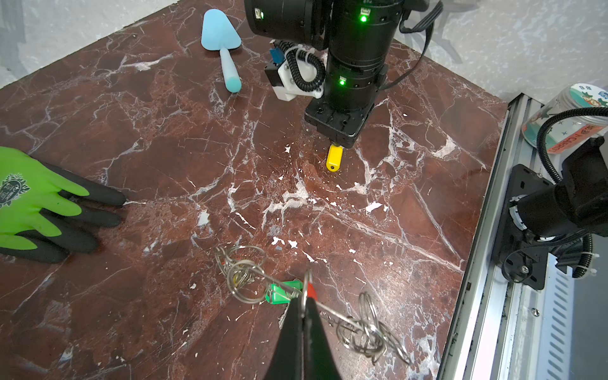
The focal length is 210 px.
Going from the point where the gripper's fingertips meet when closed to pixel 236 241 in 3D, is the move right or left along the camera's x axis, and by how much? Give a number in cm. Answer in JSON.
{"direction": "left", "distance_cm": 8.6}

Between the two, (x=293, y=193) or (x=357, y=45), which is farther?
(x=293, y=193)

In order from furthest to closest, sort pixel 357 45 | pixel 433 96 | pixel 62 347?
1. pixel 433 96
2. pixel 62 347
3. pixel 357 45

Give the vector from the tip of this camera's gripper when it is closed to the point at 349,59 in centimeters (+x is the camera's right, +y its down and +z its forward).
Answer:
(4.2, -16.0, 9.7)

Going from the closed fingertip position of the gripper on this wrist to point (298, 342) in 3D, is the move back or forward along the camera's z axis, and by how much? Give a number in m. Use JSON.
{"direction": "back", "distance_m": 0.025}

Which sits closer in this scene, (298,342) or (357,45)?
(298,342)

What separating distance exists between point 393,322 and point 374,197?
157mm

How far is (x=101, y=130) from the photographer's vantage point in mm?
316

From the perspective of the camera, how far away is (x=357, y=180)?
1.116 feet

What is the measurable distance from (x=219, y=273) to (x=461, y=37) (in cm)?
66.4

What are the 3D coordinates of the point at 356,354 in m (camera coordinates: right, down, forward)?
(0.062, 0.178, 0.246)

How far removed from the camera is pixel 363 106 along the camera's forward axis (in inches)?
9.47

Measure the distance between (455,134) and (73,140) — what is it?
0.630 m

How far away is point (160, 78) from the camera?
0.369 meters

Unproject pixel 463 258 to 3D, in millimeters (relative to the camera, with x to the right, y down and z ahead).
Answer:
(234, 95, 311)

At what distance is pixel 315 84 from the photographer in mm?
243

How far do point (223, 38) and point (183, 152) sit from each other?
9.39 inches

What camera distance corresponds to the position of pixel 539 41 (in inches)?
16.63

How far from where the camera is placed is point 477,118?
43.6cm

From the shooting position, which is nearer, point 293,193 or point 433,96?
point 293,193

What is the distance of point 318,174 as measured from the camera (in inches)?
13.18

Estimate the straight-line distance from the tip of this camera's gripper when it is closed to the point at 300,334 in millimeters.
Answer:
22

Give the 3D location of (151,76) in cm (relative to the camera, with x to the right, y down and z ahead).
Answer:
(-26.2, -18.3, 36.8)

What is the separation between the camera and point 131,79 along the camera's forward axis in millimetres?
359

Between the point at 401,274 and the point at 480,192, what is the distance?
0.211 metres

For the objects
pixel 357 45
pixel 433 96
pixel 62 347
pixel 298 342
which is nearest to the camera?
pixel 298 342

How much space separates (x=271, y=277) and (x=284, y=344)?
8.22 inches
